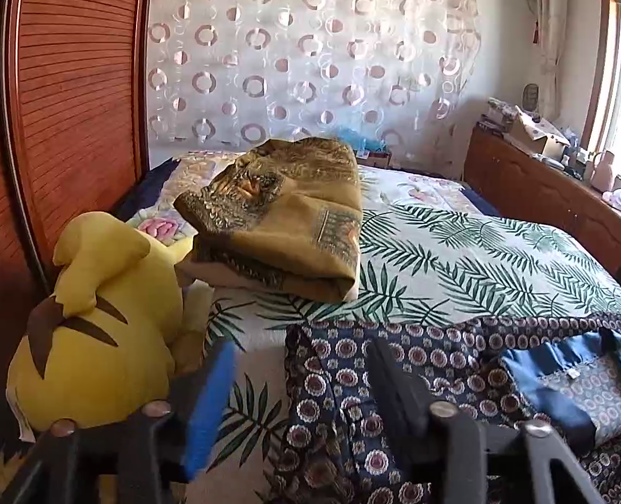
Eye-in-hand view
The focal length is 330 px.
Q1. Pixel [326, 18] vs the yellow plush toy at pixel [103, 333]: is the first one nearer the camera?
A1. no

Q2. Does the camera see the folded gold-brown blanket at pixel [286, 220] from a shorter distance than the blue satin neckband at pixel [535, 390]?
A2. no

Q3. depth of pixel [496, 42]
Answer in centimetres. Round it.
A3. 166 centimetres from the camera.

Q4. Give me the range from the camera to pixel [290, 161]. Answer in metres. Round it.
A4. Looks like 0.44 metres.

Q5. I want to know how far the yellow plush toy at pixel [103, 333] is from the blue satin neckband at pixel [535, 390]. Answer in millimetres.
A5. It comes to 427 millimetres.

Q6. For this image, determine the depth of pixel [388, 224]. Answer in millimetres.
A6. I'd say 445 millimetres.

